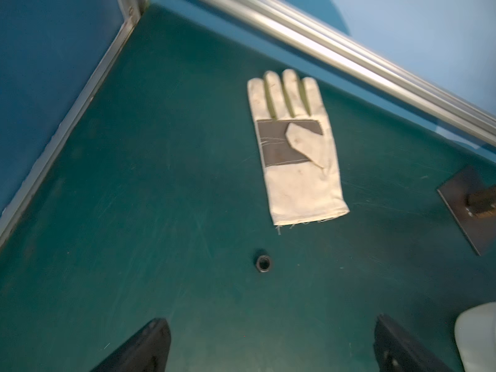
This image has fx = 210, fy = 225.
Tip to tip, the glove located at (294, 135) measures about 222mm.
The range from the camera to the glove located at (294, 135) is 334mm.
